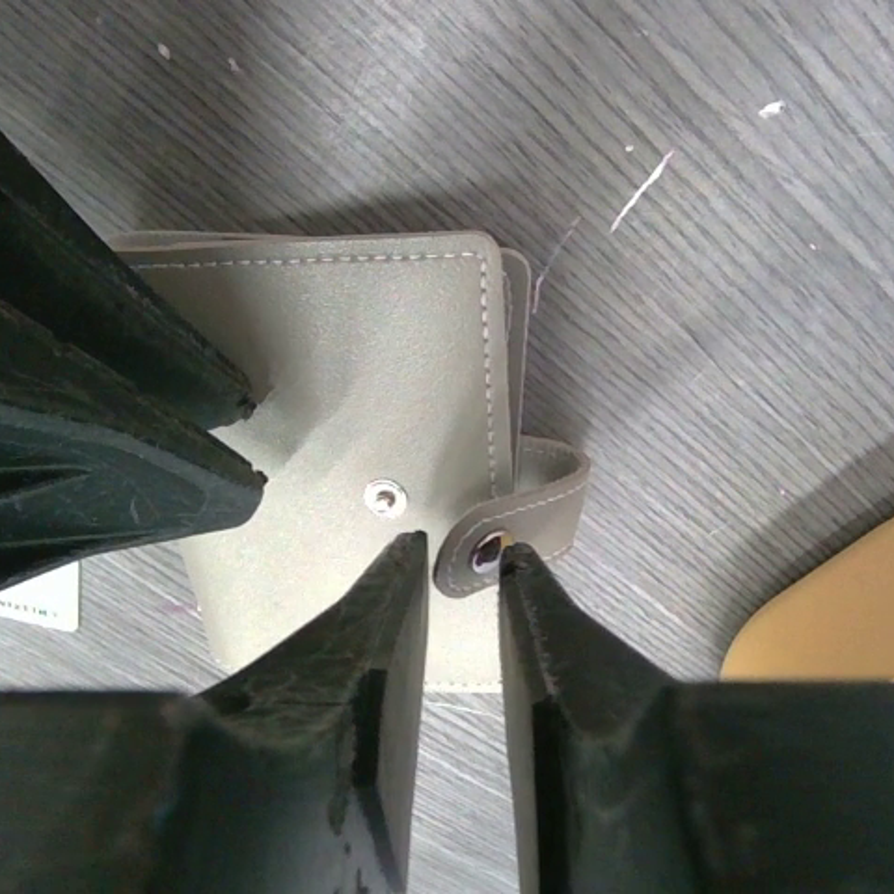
* **remaining stroke from the jaw tips to the taupe card holder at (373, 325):** 27 mm
* **the taupe card holder left/right from fingers:** left by 15 mm
* **tool tip to the white credit card at (40, 604) along axis:** 23 mm
